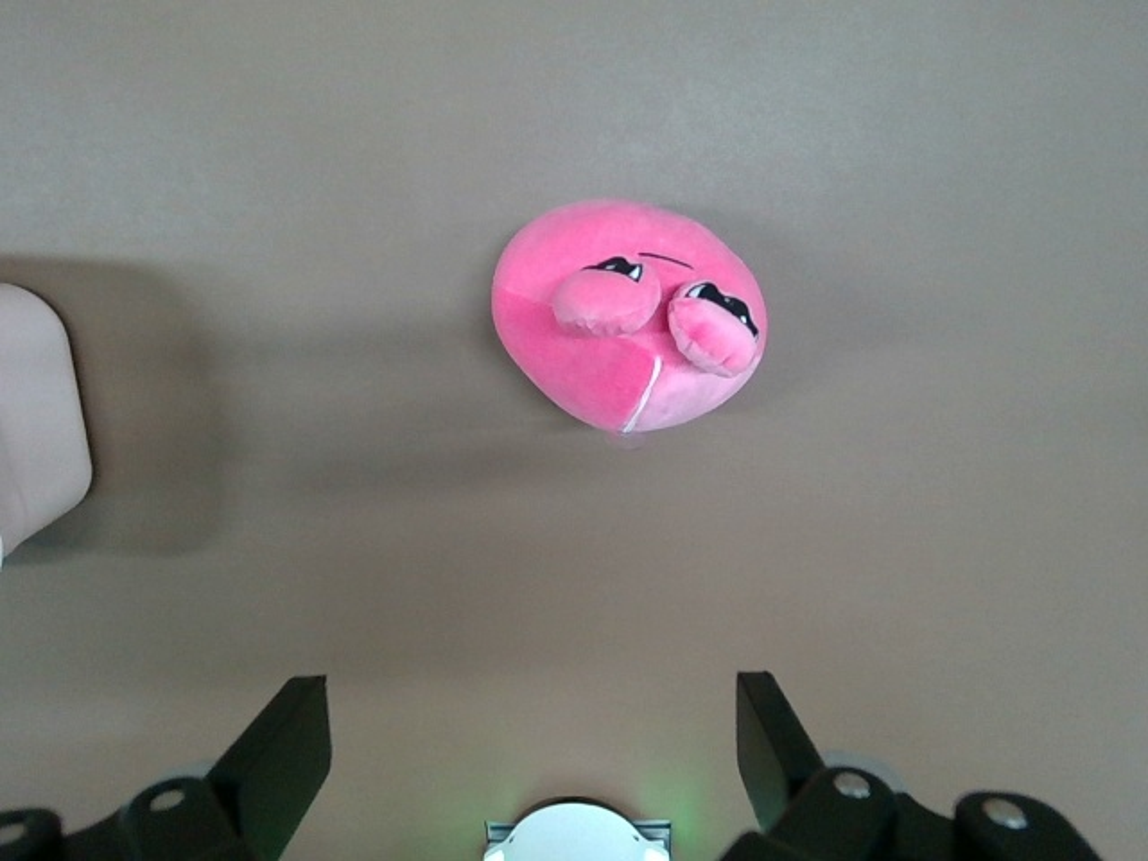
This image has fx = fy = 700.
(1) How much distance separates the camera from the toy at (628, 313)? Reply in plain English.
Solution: By my estimate, the toy at (628, 313) is 35.2 cm from the camera.
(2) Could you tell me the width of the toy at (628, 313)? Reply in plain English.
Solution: The width of the toy at (628, 313) is 17.0 cm.
